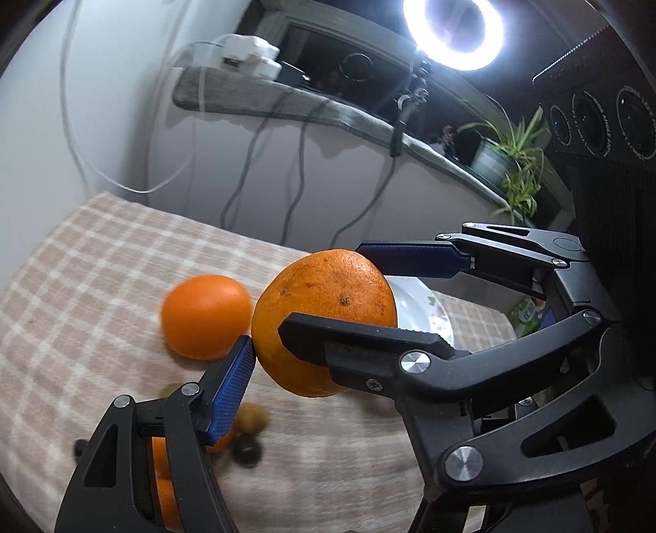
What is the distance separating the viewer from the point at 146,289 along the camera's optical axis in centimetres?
20.0

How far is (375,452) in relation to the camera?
170mm

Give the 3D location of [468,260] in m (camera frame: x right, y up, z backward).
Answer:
(0.068, 0.006, -0.104)

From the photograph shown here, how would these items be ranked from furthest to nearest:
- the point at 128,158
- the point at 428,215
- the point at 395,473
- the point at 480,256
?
the point at 428,215 > the point at 128,158 > the point at 395,473 > the point at 480,256

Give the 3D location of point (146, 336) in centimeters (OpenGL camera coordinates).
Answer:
(-14.9, -5.4, -16.9)

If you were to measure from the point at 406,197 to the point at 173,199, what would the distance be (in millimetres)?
485

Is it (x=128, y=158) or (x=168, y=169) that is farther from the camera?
(x=168, y=169)

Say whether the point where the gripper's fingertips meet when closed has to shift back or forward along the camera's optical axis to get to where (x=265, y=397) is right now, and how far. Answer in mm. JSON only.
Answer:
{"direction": "forward", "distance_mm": 49}

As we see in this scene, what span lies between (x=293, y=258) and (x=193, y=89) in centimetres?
34.5

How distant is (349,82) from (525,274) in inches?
50.82

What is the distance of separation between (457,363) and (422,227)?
1.720 feet

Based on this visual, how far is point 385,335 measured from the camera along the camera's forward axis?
0.06 meters

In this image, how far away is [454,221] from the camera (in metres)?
0.51

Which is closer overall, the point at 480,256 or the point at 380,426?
the point at 480,256

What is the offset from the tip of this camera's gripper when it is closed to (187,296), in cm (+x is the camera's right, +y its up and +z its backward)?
(-9.4, 1.8, -2.8)

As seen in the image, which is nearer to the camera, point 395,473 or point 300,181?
point 395,473

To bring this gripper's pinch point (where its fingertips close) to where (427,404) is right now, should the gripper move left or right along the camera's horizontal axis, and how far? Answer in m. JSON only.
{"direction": "right", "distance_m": 0.022}

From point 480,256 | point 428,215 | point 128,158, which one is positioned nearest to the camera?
point 480,256

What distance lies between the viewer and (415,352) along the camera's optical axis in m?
0.05

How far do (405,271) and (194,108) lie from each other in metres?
0.44

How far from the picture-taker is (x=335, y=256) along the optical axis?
11.1cm

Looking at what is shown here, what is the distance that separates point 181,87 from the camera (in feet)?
0.96

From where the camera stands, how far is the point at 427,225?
51.8 centimetres

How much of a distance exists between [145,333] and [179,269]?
0.275 ft

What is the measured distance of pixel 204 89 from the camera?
308mm

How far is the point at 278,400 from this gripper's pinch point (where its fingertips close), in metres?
0.09

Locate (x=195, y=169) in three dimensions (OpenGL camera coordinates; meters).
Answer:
(-0.247, 0.201, -0.415)
